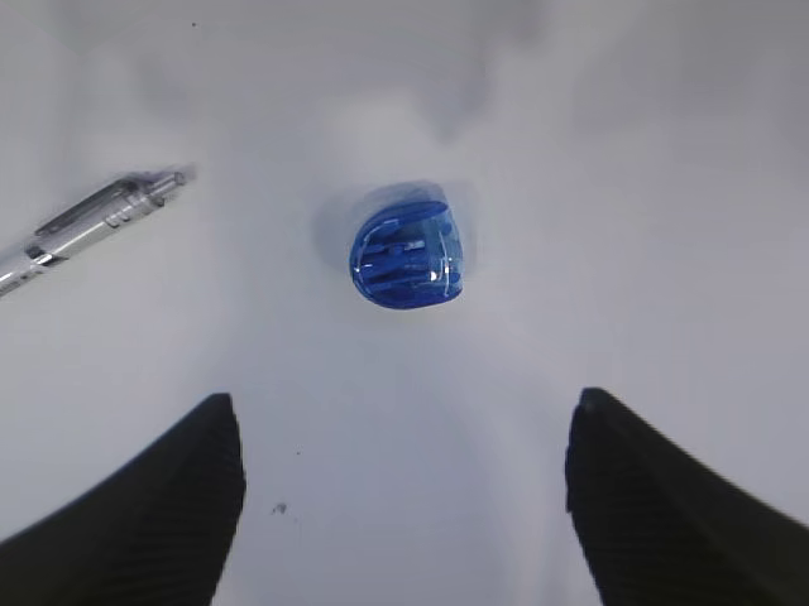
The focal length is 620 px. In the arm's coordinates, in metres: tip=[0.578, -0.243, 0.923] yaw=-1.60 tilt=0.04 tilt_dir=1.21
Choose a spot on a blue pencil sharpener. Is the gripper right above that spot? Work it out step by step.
Blue pencil sharpener: at (407, 259)
Spot straight below the gripper: (407, 228)
Error right in the image ≈ -0.001 m
Error up in the image ≈ -0.011 m
Image right, in the arm's axes = (cos(yaw), sin(yaw)) = (cos(-1.60), sin(-1.60)) = (-0.029, -1.000)
Image up, in the arm's axes = (-sin(yaw), cos(yaw)) = (1.000, -0.029)
Move = error right × image right + error up × image up = -0.001 × (-0.029, -1.000) + (-0.011) × (1.000, -0.029) = (-0.011, 0.001) m
Target = tip + move = (0.578, -0.243) + (-0.011, 0.001) = (0.567, -0.242) m
Length of the move = √((-0.011)² + 0.001²) = 0.011 m
Lined up (within 0.02 m)? 0.011 < 0.02, so yes
